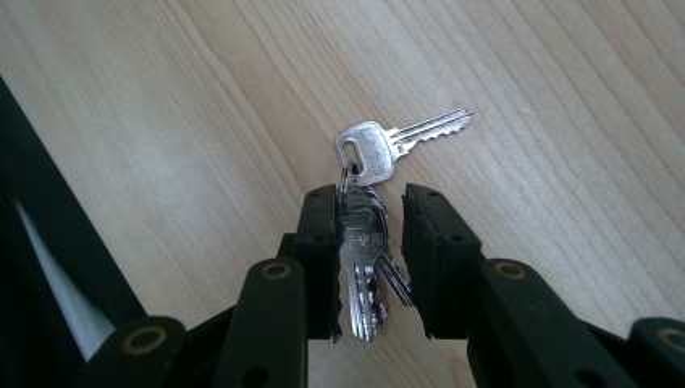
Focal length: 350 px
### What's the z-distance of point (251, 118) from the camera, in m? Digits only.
0.143

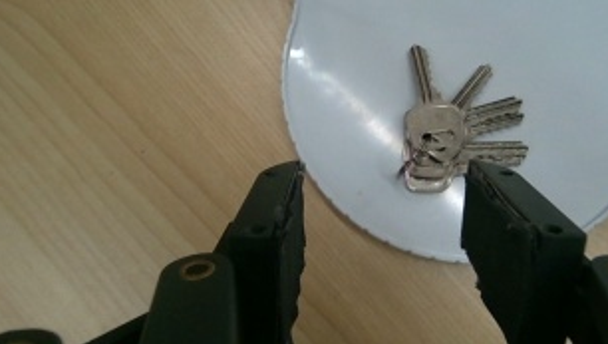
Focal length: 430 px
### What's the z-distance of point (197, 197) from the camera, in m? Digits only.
0.211

